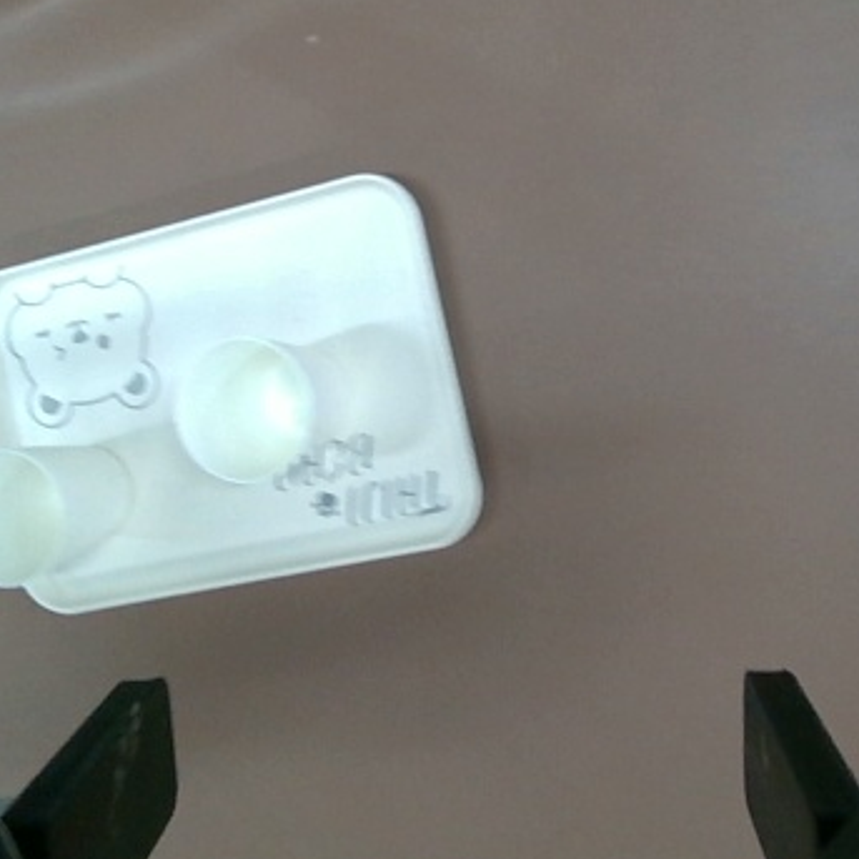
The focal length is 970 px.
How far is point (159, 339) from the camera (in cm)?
60.0
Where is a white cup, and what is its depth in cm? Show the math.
Position in the image: (23, 509)
Endpoints: (34, 450), (39, 575)
Size in pixels = √((39 − 34)² + (575 − 450)²) = 125 px
Physical size ≈ 6.6 cm
Distance from the camera = focal length × physical size / size in pixels = 970 × 6.6 / 125 = 51.2 cm
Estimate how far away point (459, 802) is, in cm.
57.5
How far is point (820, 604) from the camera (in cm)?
53.0
